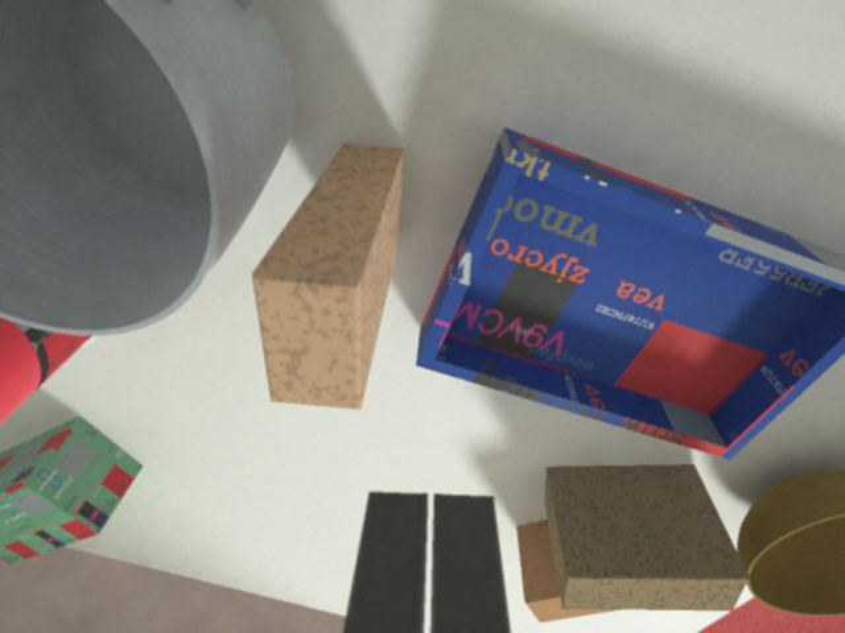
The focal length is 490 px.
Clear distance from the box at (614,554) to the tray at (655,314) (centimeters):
3.9
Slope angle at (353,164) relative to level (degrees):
90
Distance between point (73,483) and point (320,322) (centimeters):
25.9
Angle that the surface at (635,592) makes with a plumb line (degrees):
90
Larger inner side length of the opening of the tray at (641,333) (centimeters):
15.2
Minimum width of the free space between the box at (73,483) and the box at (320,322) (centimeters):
21.4
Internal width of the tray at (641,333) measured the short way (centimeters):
9.0
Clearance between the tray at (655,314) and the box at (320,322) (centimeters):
2.4
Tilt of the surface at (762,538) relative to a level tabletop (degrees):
87
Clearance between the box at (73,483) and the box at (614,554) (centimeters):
25.9
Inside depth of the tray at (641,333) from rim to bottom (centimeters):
2.3
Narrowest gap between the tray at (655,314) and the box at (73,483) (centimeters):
21.6
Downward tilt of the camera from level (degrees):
56
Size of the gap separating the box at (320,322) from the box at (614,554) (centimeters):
17.2
